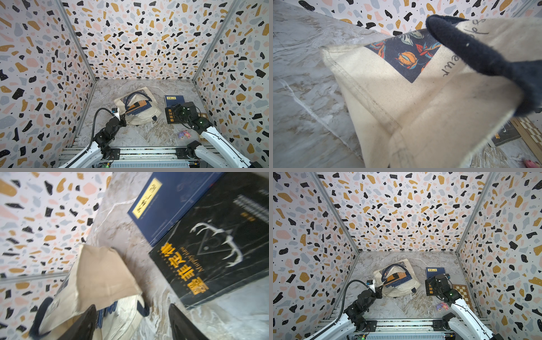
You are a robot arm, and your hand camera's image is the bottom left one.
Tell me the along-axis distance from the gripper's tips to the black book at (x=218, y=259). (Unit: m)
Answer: That'd be 0.082 metres.
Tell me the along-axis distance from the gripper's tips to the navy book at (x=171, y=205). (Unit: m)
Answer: That'd be 0.165 metres.
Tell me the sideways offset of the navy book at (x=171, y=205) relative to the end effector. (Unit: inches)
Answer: 3.3 inches right, approximately.
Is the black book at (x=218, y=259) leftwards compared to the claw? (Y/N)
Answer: N.
